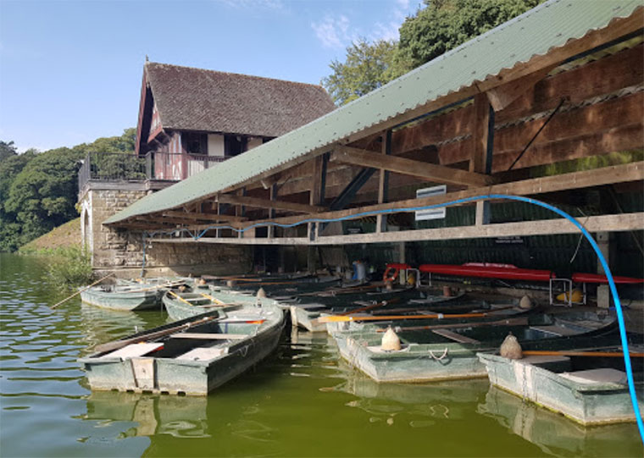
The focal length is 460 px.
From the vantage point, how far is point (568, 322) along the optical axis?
7.94 meters

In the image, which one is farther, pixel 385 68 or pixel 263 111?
pixel 385 68

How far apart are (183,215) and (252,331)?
3.63 meters

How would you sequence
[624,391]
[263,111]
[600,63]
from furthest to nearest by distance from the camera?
[263,111]
[624,391]
[600,63]

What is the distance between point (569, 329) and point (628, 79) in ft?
17.0

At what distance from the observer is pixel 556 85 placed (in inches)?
161

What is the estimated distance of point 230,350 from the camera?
6695 mm

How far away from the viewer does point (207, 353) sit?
7523 millimetres

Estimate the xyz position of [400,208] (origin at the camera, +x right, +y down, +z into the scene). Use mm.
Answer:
(958, -249, 5590)

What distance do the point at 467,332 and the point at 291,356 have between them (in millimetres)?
3149

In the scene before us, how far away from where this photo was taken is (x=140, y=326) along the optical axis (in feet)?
39.6

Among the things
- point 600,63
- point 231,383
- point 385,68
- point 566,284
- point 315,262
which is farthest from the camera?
point 385,68

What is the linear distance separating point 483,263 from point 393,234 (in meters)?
7.05

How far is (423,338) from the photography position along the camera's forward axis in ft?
24.8

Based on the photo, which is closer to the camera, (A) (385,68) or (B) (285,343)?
(B) (285,343)

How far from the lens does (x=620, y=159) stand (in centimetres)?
659

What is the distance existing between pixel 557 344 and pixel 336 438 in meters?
3.59

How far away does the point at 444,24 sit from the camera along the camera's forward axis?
19094 mm

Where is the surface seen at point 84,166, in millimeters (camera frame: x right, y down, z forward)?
(-11781, -3108, 22672)

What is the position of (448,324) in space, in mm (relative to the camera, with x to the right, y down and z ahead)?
(2261, 1709, 8164)

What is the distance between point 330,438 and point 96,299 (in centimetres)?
1239

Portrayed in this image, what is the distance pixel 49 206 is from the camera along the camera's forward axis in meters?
49.9

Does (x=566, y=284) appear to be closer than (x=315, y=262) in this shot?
Yes
